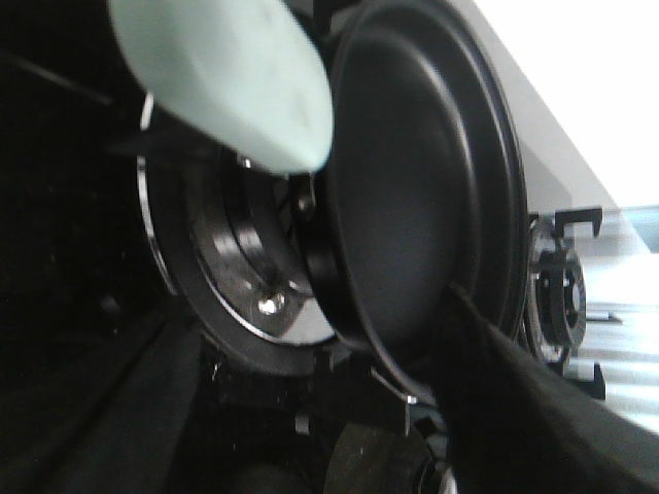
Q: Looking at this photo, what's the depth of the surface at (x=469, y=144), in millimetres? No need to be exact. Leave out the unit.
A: 270
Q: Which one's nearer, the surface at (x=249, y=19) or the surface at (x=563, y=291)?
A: surface at (x=249, y=19)
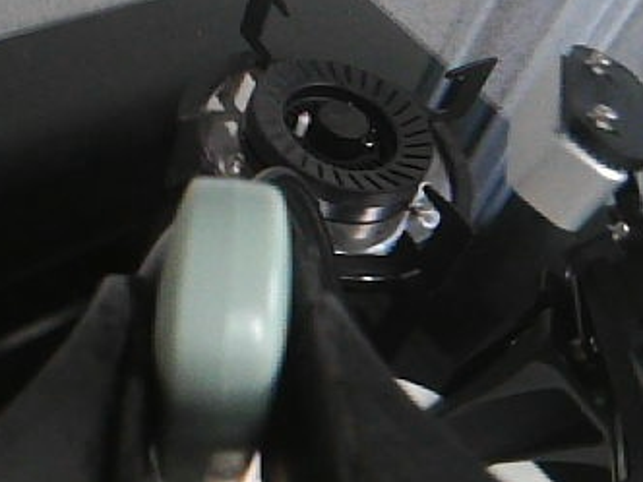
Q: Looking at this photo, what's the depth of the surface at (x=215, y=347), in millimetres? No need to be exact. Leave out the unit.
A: 106
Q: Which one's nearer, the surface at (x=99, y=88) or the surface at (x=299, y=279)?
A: surface at (x=299, y=279)
